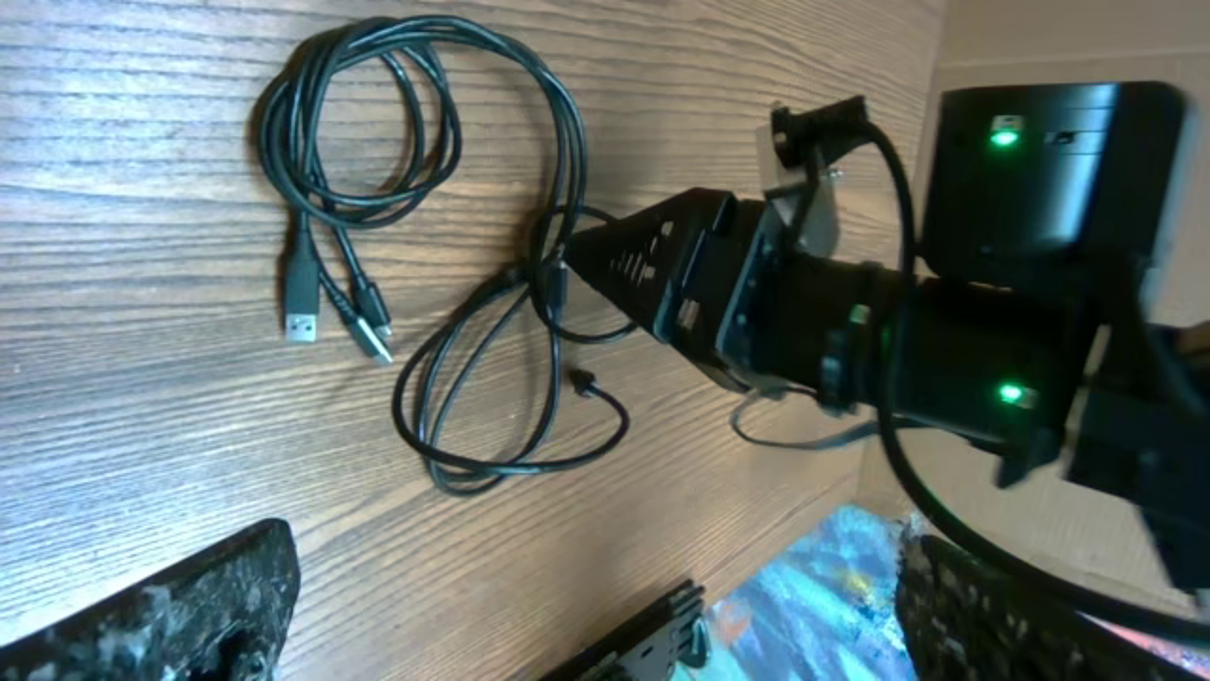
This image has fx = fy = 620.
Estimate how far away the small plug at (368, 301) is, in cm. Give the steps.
Physical size ≈ 3.4 cm
Edge pixels: (358, 276), (385, 339)
Size in the image = √((385 - 358)² + (339 - 276)²) = 69 px
Depth = focal length · physical size / size in the image = 620 · 3.4 / 69 = 30.6 cm
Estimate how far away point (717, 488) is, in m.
0.594
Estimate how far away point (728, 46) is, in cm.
44.9
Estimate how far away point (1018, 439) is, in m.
0.205
